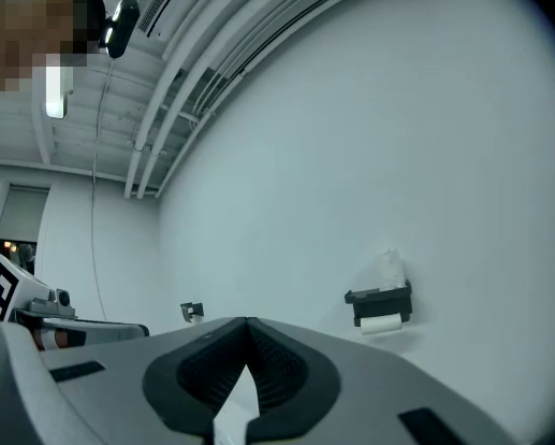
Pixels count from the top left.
From where the picture was taken, pixel (204,137) is about one hundred thirty-six centimetres away.
Between pixel (200,281) and pixel (385,243), the distance is one hundred thirteen centimetres.
From the viewpoint of this photo, pixel (207,214) is one hundred ten centimetres away.
